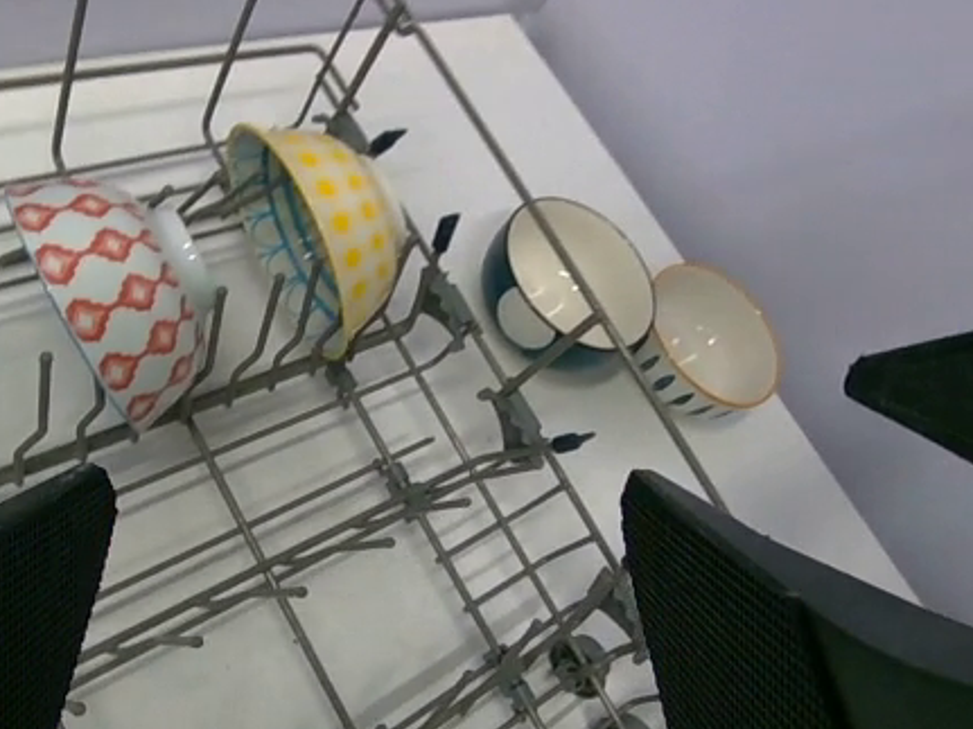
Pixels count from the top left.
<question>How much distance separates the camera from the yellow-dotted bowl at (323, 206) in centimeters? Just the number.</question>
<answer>37.8</answer>
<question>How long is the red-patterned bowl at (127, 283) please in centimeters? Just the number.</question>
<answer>9.5</answer>
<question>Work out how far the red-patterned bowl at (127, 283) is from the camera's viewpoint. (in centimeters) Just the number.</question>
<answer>33.7</answer>
